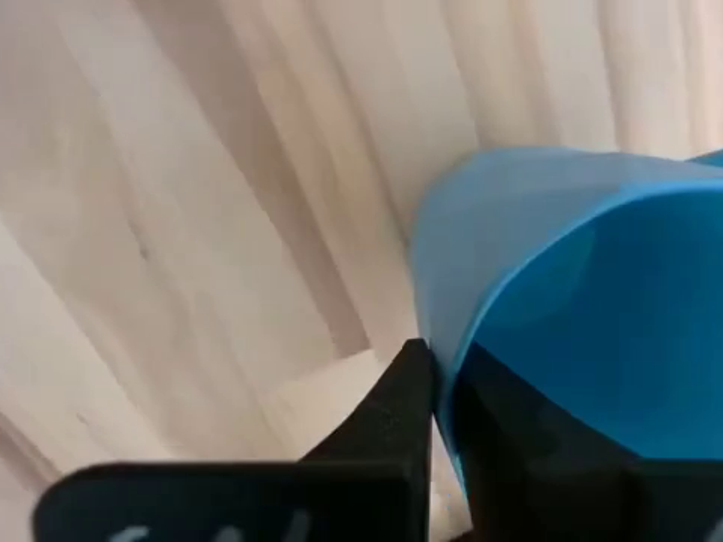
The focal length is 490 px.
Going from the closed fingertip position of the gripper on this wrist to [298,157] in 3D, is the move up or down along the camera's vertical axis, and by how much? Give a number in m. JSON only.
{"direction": "up", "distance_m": 0.058}

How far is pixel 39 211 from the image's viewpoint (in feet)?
0.55

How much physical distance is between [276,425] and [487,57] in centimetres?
16.2

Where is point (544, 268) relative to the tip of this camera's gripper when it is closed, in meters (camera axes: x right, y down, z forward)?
(0.044, -0.020, 0.055)

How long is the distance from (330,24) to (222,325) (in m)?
0.11

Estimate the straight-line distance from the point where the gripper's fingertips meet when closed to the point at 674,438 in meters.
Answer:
0.06

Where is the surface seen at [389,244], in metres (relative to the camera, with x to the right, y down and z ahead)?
(0.011, -0.010, 0.183)

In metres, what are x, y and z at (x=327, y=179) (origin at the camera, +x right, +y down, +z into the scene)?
(-0.011, -0.032, 0.173)

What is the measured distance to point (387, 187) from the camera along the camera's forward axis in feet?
0.58

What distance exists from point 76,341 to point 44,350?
0.037 ft

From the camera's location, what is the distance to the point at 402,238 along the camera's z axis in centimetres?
18.3

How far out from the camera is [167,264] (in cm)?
17.8

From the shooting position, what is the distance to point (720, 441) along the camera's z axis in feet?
0.35

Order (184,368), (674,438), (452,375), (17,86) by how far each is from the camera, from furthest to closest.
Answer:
(184,368) → (17,86) → (674,438) → (452,375)

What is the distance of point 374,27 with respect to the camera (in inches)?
6.22

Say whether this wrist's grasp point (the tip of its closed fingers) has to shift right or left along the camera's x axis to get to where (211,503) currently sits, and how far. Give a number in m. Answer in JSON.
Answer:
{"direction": "left", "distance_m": 0.030}

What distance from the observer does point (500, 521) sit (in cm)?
7.1

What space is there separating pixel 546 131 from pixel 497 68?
0.096 feet

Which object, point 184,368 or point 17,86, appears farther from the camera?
point 184,368

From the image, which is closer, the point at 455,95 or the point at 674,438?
the point at 674,438

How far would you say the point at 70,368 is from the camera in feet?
0.61

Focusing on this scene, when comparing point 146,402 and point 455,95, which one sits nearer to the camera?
point 455,95

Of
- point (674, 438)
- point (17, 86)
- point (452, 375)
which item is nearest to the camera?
point (452, 375)

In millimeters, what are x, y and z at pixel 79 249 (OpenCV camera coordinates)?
(-95, -7, 173)

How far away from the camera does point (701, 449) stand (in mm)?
109

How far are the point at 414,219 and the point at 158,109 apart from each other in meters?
0.09
